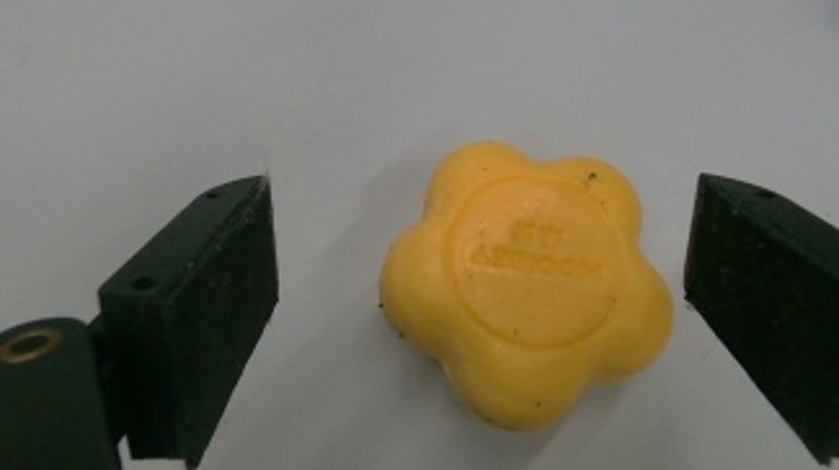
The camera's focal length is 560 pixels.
- To grasp the yellow flower-shaped soap, what opening width is needed?
[A] 13 millimeters
[B] 28 millimeters
[C] 59 millimeters
- C
- Compute the depth of the yellow flower-shaped soap in camera coordinates.
[A] 239 millimeters
[B] 115 millimeters
[C] 495 millimeters
- B
